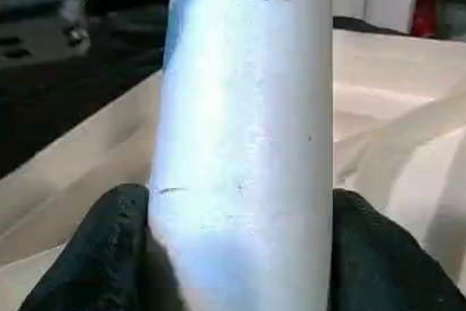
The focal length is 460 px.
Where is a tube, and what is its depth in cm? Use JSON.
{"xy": [240, 204], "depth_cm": 8.4}
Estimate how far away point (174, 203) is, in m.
0.09
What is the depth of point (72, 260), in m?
0.08
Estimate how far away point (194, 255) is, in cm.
8.4
